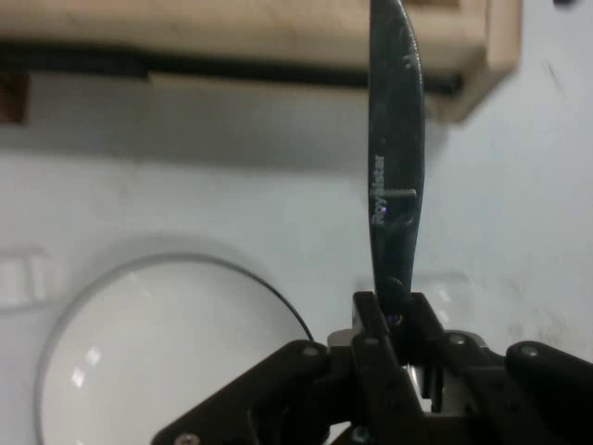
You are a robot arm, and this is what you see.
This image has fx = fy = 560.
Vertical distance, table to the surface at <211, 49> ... 0.10 meters.
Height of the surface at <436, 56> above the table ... 0.11 meters.
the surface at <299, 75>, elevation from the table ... 0.08 meters.
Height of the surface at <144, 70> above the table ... 0.08 meters.
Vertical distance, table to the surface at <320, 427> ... 0.25 meters.
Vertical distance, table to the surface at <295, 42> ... 0.12 meters.
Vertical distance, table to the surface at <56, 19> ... 0.12 meters.
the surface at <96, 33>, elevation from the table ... 0.11 meters.
